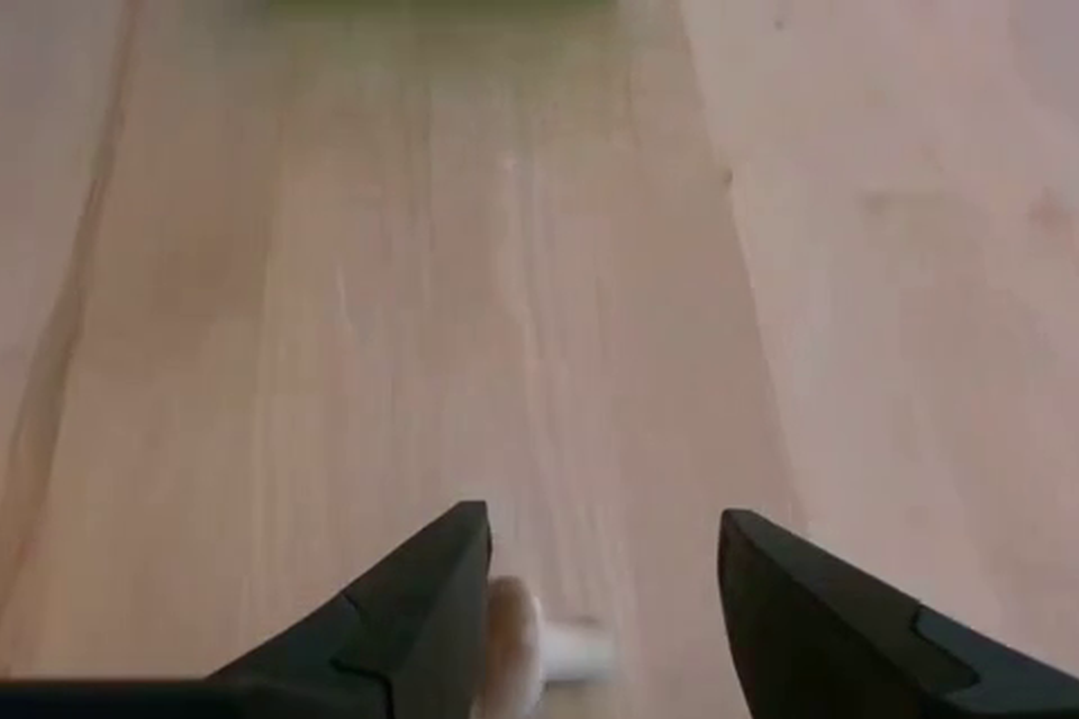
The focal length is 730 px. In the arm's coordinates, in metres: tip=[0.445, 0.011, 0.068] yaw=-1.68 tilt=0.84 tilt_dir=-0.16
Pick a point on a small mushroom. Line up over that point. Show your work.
Small mushroom: at (542, 652)
Spot straight below the gripper: (572, 618)
Gap right in the image ≈ -0.007 m
Gap up in the image ≈ -0.010 m
Image right, in the arm's axes = (cos(yaw), sin(yaw)) = (cos(-1.68), sin(-1.68)) = (-0.109, -0.994)
Image up, in the arm's axes = (-sin(yaw), cos(yaw)) = (0.994, -0.109)
Move = gap right · image right + gap up · image up = -0.007 · (-0.109, -0.994) + (-0.010) · (0.994, -0.109) = (-0.009, 0.008) m
New position = tip + move = (0.445, 0.011) + (-0.009, 0.008) = (0.436, 0.019) m
Distance to move = √((-0.009)² + 0.008²) = 0.012 m
Lined up to begin with (within 0.02 m)? 0.012 < 0.02, so yes
